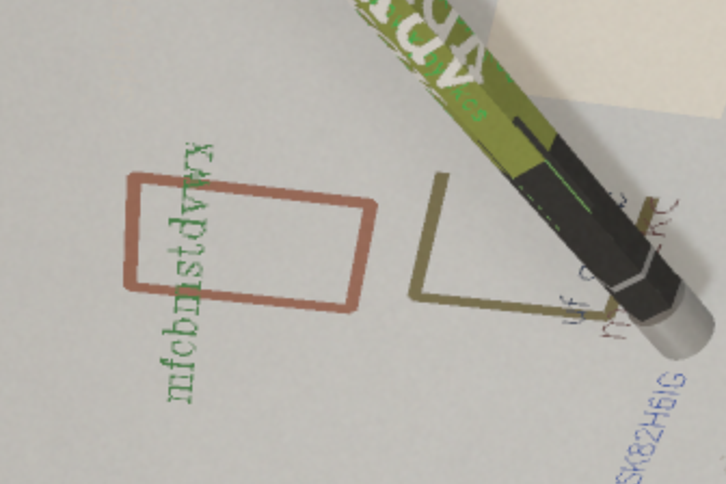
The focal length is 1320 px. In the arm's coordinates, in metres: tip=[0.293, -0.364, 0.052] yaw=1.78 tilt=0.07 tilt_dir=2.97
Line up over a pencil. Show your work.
Pencil: pixel (459, 72)
Where the gripper would land: (429, 81)
Offset right in the image ≈ 0.003 m
Offset up in the image ≈ 0.001 m
Image right, in the arm's axes = (cos(yaw), sin(yaw)) = (cos(1.78), sin(1.78)) = (-0.208, 0.978)
Image up, in the arm's axes = (-sin(yaw), cos(yaw)) = (-0.978, -0.208)
Move = offset right · image right + offset up · image up = 0.003 · (-0.208, 0.978) + 0.001 · (-0.978, -0.208) = (-0.002, 0.003) m
Target = tip + move = (0.293, -0.364) + (-0.002, 0.003) = (0.291, -0.361) m
Length of the move = √((-0.002)² + 0.003²) = 0.004 m
Lined up before the move (within 0.02 m)? 0.004 < 0.02, so yes
